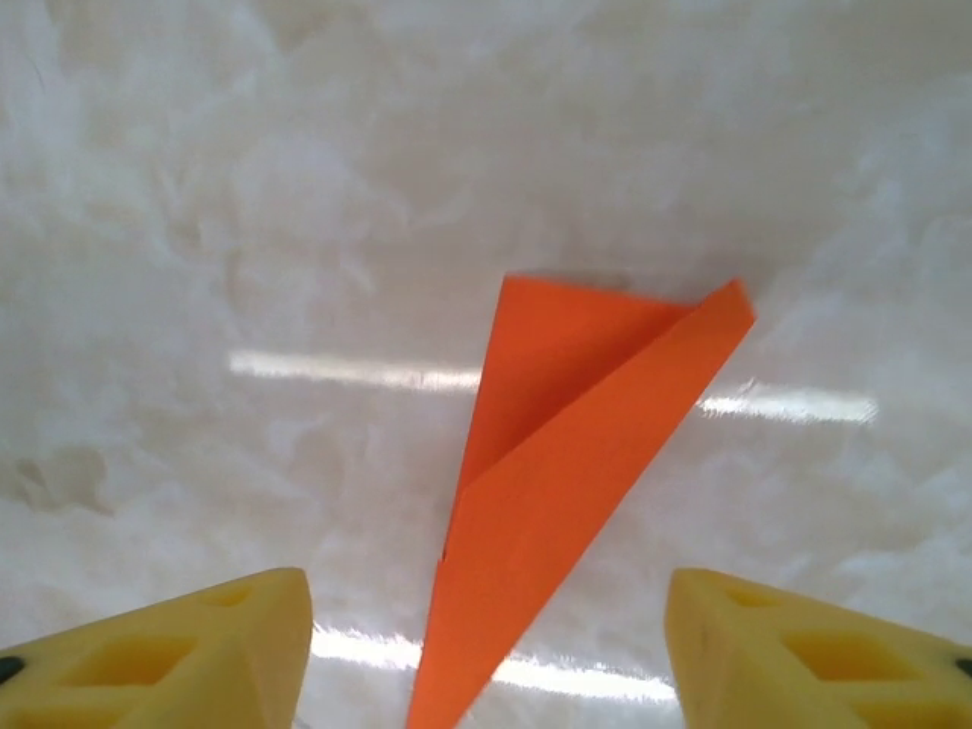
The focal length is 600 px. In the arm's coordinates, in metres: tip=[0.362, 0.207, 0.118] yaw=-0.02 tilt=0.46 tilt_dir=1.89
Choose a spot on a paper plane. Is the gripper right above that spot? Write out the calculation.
Paper plane: pixel (585, 441)
Spot straight below the gripper: (538, 475)
Offset right in the image ~ 0.015 m
Offset up in the image ~ 0.011 m
Image right, in the arm's axes = (cos(yaw), sin(yaw)) = (cos(-0.02), sin(-0.02)) = (1.000, -0.020)
Image up, in the arm's axes = (-sin(yaw), cos(yaw)) = (0.020, 1.000)
Move = offset right * image right + offset up * image up = 0.015 * (1.000, -0.020) + 0.011 * (0.020, 1.000) = (0.015, 0.011) m
New position = tip + move = (0.362, 0.207) + (0.015, 0.011) = (0.377, 0.218) m
Distance to move = sqrt(0.015**2 + 0.011**2) = 0.019 m
Lined up (within 0.02 m)? 0.019 < 0.02, so yes
